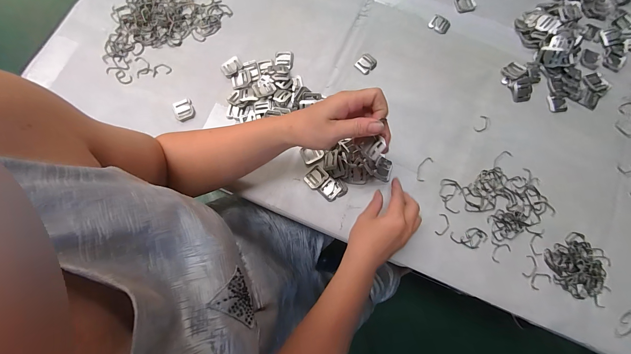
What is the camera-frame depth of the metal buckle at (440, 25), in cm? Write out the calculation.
Edge pixels: (431, 19), (448, 29)
Real size parallel to the image plane ≈ 3.7 cm
Apparent size = sqrt((448 - 431)^2 + (29 - 19)^2) = 20 px
Focal length ≈ 270 px
Distance = focal length * real size / apparent size = 270 * 3.7 / 20 = 50.0 cm
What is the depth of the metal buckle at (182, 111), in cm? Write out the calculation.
Edge pixels: (180, 100), (187, 120)
Real size parallel to the image plane ≈ 3.5 cm
Apparent size = sqrt((187 - 180)^2 + (120 - 100)^2) = 21 px
Distance = focal length * real size / apparent size = 270 * 3.5 / 21 = 45.0 cm
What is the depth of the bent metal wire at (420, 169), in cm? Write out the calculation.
Edge pixels: (429, 156), (417, 181)
Real size parallel to the image plane ≈ 4.3 cm
Apparent size = sqrt((429 - 417)^2 + (181 - 156)^2) = 28 px
Distance = focal length * real size / apparent size = 270 * 4.3 / 28 = 41.5 cm
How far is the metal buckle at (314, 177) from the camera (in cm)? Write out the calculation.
Edge pixels: (324, 169), (308, 185)
Real size parallel to the image plane ≈ 3.6 cm
Apparent size = sqrt((324 - 308)^2 + (185 - 169)^2) = 23 px
Distance = focal length * real size / apparent size = 270 * 3.6 / 23 = 42.3 cm
